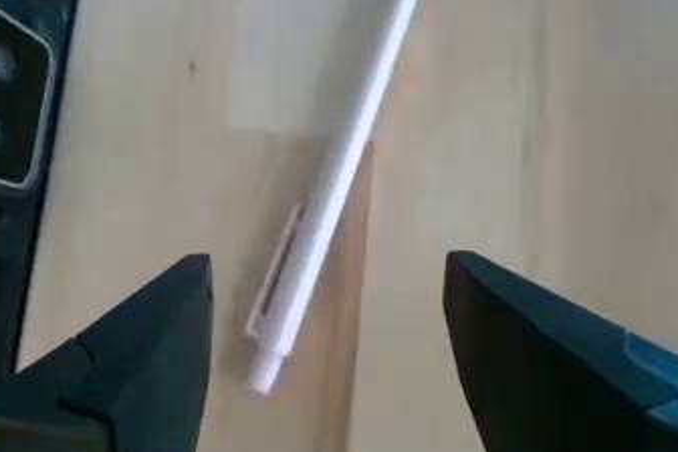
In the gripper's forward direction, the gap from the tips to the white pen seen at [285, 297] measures 57 mm.
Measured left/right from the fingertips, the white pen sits 8 mm left.
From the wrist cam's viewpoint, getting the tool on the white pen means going down.
